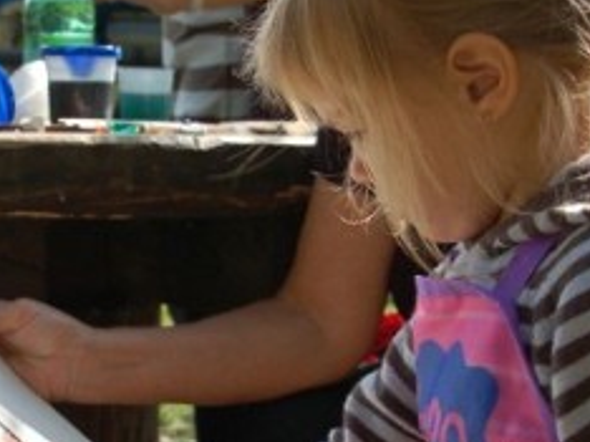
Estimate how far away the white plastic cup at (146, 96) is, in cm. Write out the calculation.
Edge pixels: (116, 92), (170, 92)
Actual size ~ 9.3 cm
Size in pixels = 170 - 116 = 54 px
Focal length ~ 1960 px
Distance from the camera = focal length * actual size / size in pixels = 1960 * 9.3 / 54 = 337.6 cm
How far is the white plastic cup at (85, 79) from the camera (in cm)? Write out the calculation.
Edge pixels: (80, 45), (80, 119)
Actual size ~ 10.7 cm
Size in pixels = 119 - 45 = 74 px
Distance from the camera = focal length * actual size / size in pixels = 1960 * 10.7 / 74 = 283.4 cm
